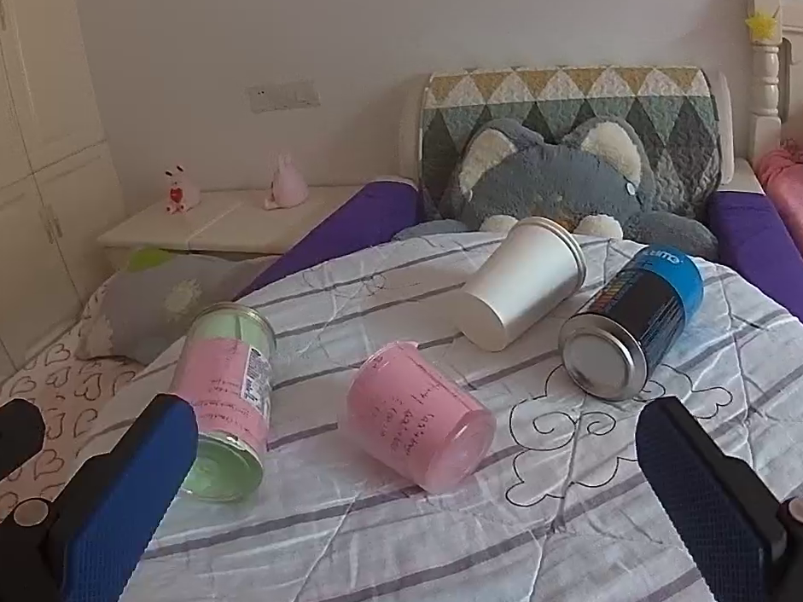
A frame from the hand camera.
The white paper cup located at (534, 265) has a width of 5.8 centimetres.
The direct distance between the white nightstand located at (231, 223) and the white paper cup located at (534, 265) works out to 123.3 centimetres.
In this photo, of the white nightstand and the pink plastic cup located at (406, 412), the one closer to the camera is the pink plastic cup.
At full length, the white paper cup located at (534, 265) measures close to 10.9 centimetres.
